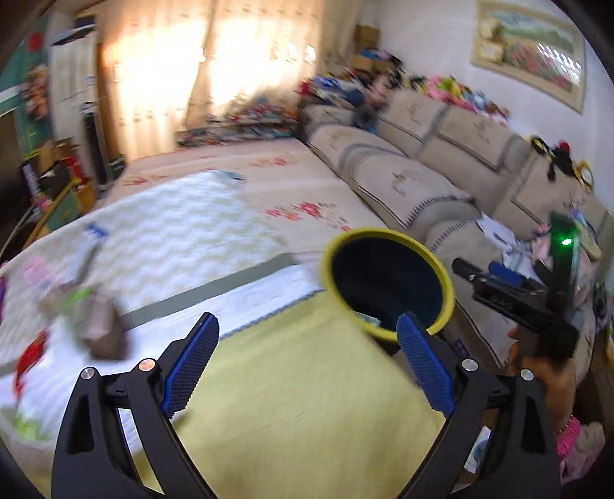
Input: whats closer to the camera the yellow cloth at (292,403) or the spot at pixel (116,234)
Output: From the camera's viewpoint, the closer of the yellow cloth at (292,403) and the spot at pixel (116,234) is the yellow cloth at (292,403).
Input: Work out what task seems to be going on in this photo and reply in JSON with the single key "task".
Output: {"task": "tidying up a cluttered living room with hand-held grippers, possibly putting items into a bin"}
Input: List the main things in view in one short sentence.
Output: There are gripper fingers with blue pads, a bin, covered tables, a sofa with toys along its back, curtains and a framed picture.
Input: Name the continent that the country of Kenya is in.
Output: Africa
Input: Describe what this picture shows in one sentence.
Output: A gripper's view of a cluttered living room shows cloth-covered surfaces, an open bin beside a sofa, and a hand holding another black device on the right.
